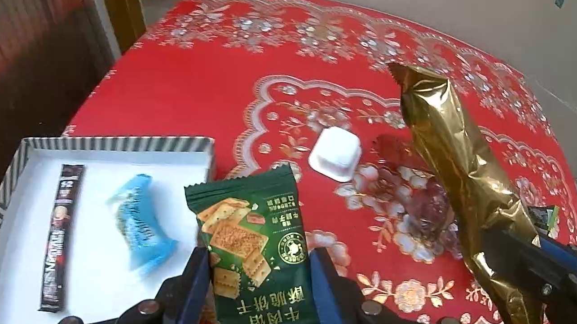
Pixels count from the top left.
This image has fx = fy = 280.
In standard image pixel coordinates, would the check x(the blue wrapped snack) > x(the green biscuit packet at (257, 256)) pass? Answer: no
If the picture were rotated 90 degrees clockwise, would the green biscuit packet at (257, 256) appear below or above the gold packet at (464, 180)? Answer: above
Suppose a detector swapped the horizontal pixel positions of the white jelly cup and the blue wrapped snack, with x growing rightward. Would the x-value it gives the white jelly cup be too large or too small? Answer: too small
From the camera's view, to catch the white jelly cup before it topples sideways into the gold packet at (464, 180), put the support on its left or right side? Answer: right
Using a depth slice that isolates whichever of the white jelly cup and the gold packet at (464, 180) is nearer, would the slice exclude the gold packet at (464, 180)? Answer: no
